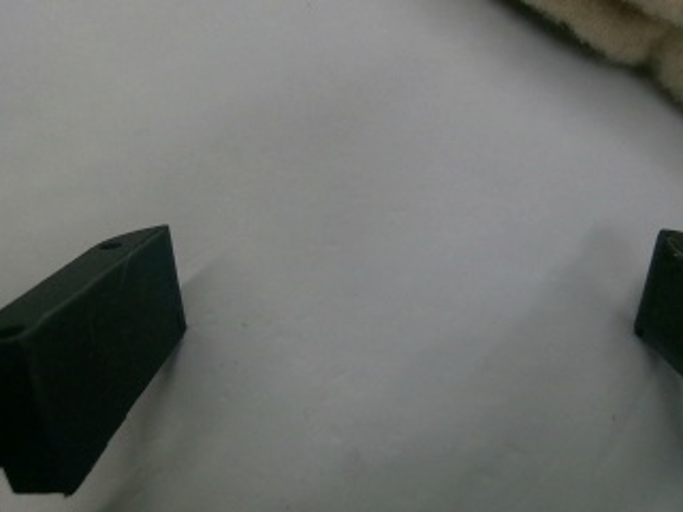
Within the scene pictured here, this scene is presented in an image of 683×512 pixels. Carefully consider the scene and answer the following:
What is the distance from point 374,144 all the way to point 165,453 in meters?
0.081

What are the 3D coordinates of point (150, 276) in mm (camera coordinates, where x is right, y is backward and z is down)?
(-31, -78, 3)

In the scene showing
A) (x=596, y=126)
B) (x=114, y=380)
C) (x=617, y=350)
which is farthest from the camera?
(x=596, y=126)

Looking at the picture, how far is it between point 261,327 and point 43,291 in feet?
0.136

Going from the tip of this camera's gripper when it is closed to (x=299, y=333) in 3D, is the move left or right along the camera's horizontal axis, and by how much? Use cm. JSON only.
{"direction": "left", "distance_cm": 2.8}

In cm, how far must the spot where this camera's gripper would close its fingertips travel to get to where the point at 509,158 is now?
3.4

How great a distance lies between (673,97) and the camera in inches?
4.60

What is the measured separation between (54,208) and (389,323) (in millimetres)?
82

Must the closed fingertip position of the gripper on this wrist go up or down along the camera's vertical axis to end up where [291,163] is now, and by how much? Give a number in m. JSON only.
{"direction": "up", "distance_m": 0.025}

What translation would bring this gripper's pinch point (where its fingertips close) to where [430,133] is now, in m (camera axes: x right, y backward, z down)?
(0.003, -0.005, -0.033)

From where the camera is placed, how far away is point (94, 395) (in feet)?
0.216

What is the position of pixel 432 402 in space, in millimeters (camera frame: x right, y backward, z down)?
(18, -89, 29)

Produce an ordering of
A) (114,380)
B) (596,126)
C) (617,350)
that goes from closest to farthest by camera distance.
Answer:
(114,380) < (617,350) < (596,126)

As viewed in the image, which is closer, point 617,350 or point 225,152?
point 617,350

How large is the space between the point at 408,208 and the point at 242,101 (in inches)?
2.07

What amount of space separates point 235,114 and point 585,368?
0.332 feet

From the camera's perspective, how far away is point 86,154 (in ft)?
0.388

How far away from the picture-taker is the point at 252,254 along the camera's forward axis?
105 millimetres

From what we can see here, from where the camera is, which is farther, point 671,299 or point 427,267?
point 427,267

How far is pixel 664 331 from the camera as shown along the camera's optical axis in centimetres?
7.5

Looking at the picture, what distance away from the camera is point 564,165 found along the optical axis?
0.110 meters

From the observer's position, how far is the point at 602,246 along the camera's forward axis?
0.101 metres

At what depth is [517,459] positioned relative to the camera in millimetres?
84

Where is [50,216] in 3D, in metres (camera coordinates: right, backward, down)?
(-0.066, -0.112, -0.009)

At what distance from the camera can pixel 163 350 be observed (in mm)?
83

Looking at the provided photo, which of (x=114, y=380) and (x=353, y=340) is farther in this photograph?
(x=353, y=340)
